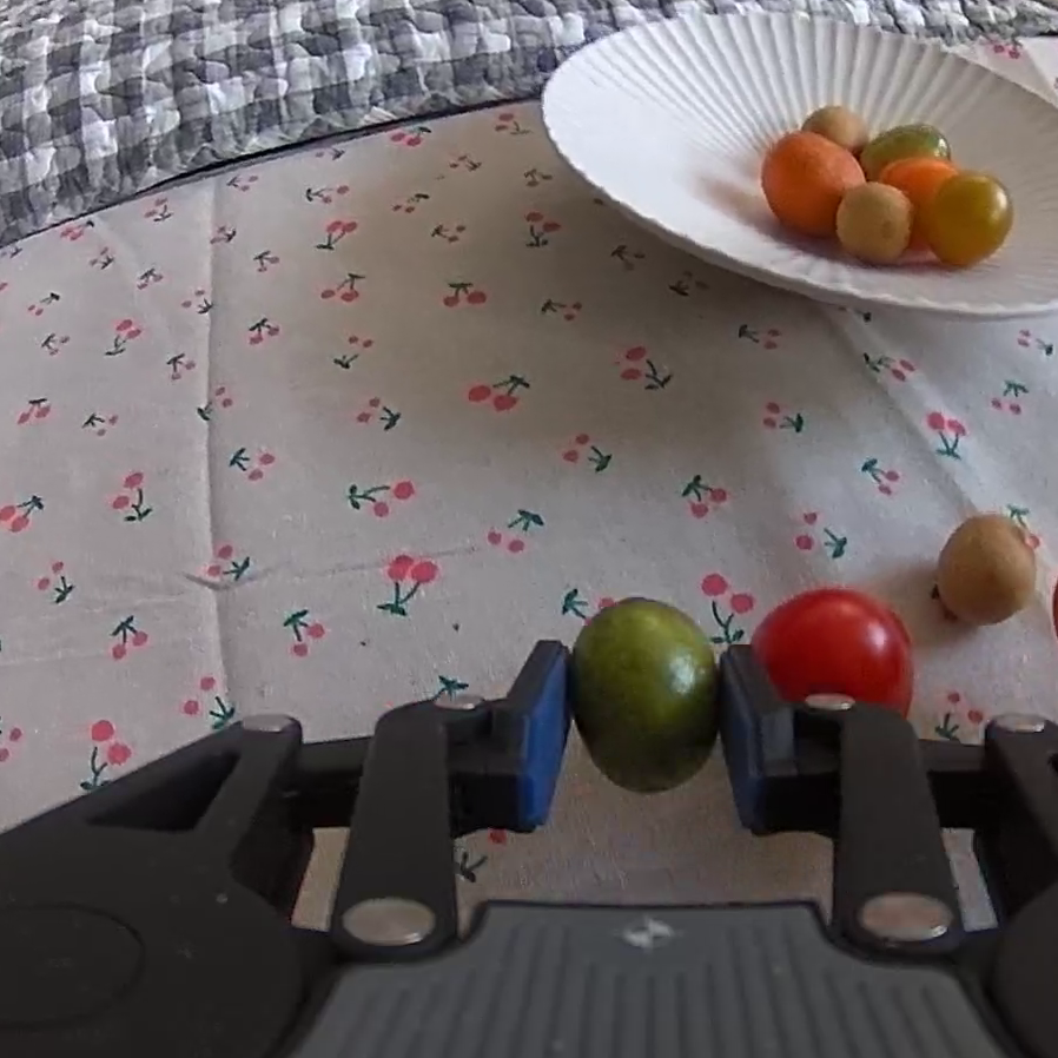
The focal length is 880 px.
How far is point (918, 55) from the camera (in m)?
0.351
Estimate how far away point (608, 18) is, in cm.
37.8
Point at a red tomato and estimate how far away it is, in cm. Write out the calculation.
Location: (824, 640)
Edges: (754, 636), (911, 657)
Size in pixels = sqrt((911 - 754)^2 + (657 - 636)^2) = 158 px
Physical size ≈ 3.2 cm
Distance = focal length * physical size / size in pixels = 880 * 3.2 / 158 = 17.8 cm
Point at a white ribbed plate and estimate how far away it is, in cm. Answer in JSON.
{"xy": [667, 113], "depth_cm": 31.9}
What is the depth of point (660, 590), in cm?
21.2
